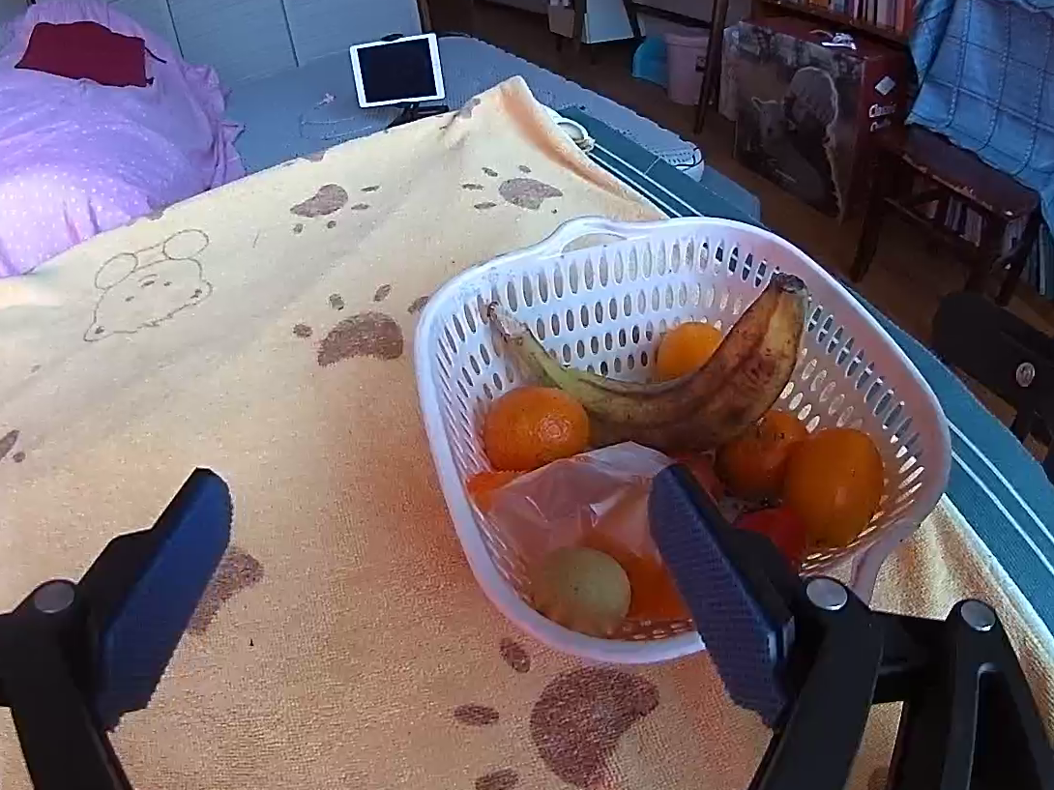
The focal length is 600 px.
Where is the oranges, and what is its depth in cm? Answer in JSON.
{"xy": [536, 427], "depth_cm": 20.9}
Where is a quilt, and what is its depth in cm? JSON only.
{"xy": [20, 155], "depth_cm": 84.8}
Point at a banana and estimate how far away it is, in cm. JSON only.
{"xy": [677, 394], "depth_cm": 20.5}
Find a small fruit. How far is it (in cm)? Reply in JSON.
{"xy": [583, 587], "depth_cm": 14.4}
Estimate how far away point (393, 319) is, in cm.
31.7
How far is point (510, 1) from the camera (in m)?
4.23
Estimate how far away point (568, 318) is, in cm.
25.2
